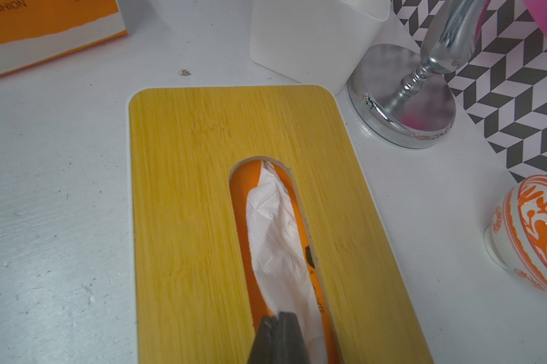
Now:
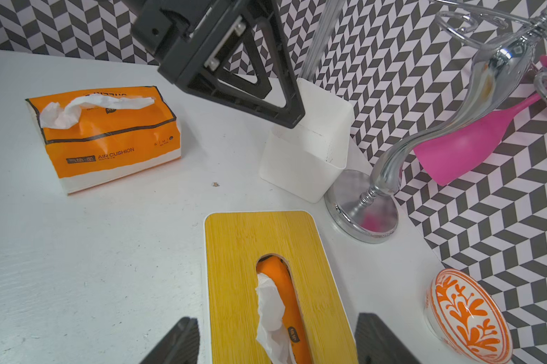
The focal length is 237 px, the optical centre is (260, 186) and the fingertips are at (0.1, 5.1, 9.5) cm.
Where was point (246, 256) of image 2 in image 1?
[210, 163]
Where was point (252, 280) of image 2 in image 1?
[221, 203]
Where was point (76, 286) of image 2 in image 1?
out of view
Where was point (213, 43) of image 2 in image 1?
out of view
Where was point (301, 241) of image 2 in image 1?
[312, 135]
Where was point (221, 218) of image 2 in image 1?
[161, 97]
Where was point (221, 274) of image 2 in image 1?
[162, 196]
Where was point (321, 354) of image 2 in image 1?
[351, 323]
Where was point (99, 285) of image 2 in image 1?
[13, 222]
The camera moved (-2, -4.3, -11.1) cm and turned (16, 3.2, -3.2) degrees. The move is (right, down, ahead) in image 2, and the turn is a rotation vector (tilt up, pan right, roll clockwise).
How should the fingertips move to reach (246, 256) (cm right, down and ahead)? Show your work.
Same point in image 1: (210, 163)
Lens distortion: small
With the camera's turn undone = (210, 163) rotated by (-16, -3.2, 3.2) degrees = (195, 227)
Disparity in x = 195 - 246 = -51 px
Pixels from centre = 195 - 260 = -65 px
Depth = (focal length · move right - pixels from centre · move ahead) / disparity = (237 · (-2) - (-65) · (-11.1)) / (-51) = (-474 - 721.5) / (-51) = -1195.5 / (-51) = 23.4 cm
Right of the camera ≈ -1.4 cm
Down from the camera ≈ 6.5 cm
From the fingertips = (right, down, depth) - fingertips = (-1.4, 6.5, 23.4) - (0.1, 5.1, 9.5) = (-1.5, 1.4, 13.9) cm
Would the fingertips close on that exact spot? no
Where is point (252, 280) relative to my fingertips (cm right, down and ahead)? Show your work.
Same point in image 1: (221, 203)
Lens distortion: small
With the camera's turn undone = (221, 203) rotated by (-16, -3.2, 3.2) degrees = (201, 270)
Disparity in x = 201 - 252 = -51 px
Pixels from centre = 201 - 260 = -59 px
Depth = (focal length · move right - pixels from centre · move ahead) / disparity = (237 · (-2) - (-59) · (-11.1)) / (-51) = (-474 - 654.9) / (-51) = -1128.9 / (-51) = 22.1 cm
Right of the camera ≈ -0.8 cm
Down from the camera ≈ 8.2 cm
From the fingertips = (right, down, depth) - fingertips = (-0.8, 8.2, 22.1) - (0.1, 5.1, 9.5) = (-0.9, 3.1, 12.6) cm
Would the fingertips close on that exact spot? no
